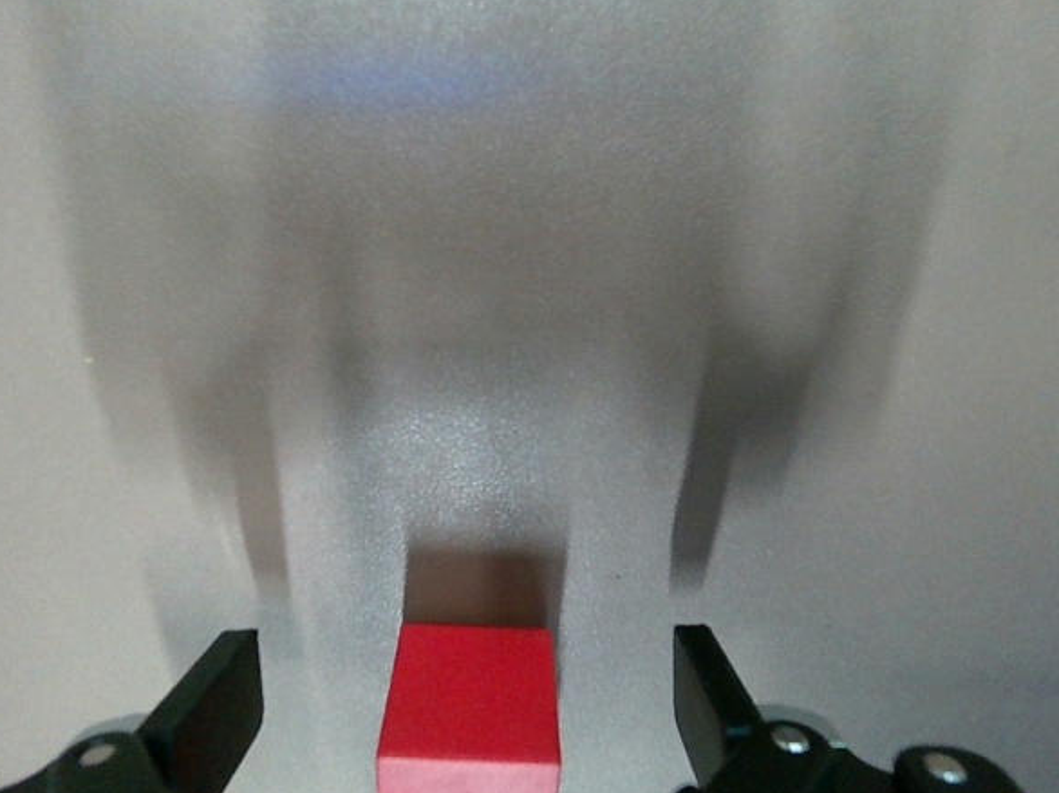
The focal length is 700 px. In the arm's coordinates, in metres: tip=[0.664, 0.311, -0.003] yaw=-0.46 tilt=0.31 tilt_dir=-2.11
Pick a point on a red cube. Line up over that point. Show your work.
Red cube: at (467, 746)
Going straight down, the gripper lands at: (467, 638)
Gap right in the image ≈ 0.002 m
Gap up in the image ≈ 0.004 m
Image right, in the arm's axes = (cos(yaw), sin(yaw)) = (cos(-0.46), sin(-0.46)) = (0.896, -0.444)
Image up, in the arm's axes = (-sin(yaw), cos(yaw)) = (0.444, 0.896)
Move = gap right × image right + gap up × image up = 0.002 × (0.896, -0.444) + 0.004 × (0.444, 0.896) = (0.004, 0.003) m
Goal = tip + move = (0.664, 0.311) + (0.004, 0.003) = (0.668, 0.314) m
Distance to move = √(0.004² + 0.003²) = 0.005 m
Lined up to begin with (within 0.02 m)? 0.005 < 0.02, so yes
